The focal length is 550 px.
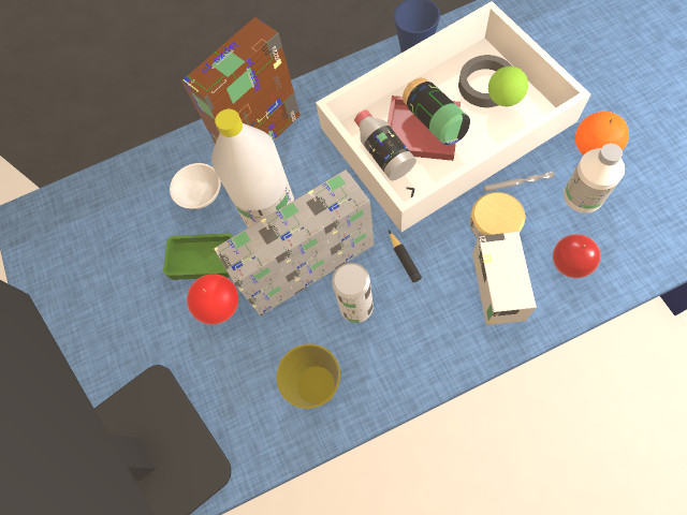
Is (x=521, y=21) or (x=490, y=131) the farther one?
(x=521, y=21)

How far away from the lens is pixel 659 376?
1563 mm

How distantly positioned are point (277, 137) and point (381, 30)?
0.535 m

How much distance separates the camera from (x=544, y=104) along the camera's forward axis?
0.998 metres

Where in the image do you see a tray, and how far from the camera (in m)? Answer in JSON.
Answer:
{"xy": [193, 255], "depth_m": 0.944}

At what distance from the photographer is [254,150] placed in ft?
2.309

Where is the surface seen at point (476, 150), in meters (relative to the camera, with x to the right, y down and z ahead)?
(0.234, -0.189, 0.974)

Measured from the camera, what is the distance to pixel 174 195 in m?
0.969

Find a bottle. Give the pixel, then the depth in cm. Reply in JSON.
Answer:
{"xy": [249, 168], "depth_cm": 71.1}

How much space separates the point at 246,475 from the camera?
805 mm

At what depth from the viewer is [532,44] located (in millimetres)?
962

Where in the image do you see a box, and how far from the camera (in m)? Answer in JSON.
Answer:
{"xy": [502, 278], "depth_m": 0.809}

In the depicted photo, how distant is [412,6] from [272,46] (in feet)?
1.078

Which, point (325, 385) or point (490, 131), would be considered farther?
point (490, 131)

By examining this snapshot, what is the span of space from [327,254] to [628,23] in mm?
751

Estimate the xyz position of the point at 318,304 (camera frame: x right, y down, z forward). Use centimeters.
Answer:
(-4.1, 7.6, 89.5)

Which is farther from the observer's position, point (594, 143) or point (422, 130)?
point (422, 130)

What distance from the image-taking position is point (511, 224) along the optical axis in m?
0.881

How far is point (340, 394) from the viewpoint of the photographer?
2.749 feet

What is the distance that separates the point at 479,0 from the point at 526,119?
299 mm
